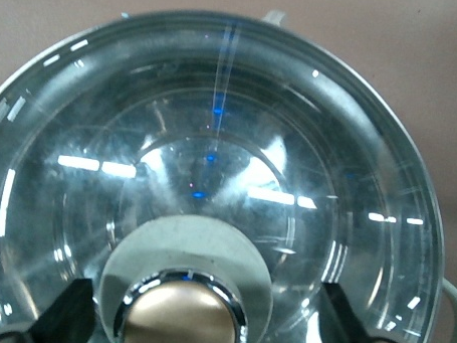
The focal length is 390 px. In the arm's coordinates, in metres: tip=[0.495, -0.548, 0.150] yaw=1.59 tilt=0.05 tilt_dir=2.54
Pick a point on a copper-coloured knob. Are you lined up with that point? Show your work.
Copper-coloured knob: pixel (181, 338)
Spot straight below the gripper: (207, 303)
Offset right in the picture ≈ -0.008 m
Offset up in the picture ≈ 0.002 m
Picture right, in the arm's axes = (cos(yaw), sin(yaw)) = (cos(1.59), sin(1.59)) = (-0.019, 1.000)
Picture up, in the arm's axes = (-sin(yaw), cos(yaw)) = (-1.000, -0.019)
Move = offset right × picture right + offset up × picture up = -0.008 × (-0.019, 1.000) + 0.002 × (-1.000, -0.019) = (-0.002, -0.008) m
Goal = tip + move = (0.495, -0.548) + (-0.002, -0.008) = (0.493, -0.556) m
Distance to move = √((-0.002)² + (-0.008)²) = 0.008 m
Lined up (within 0.02 m)? 0.008 < 0.02, so yes
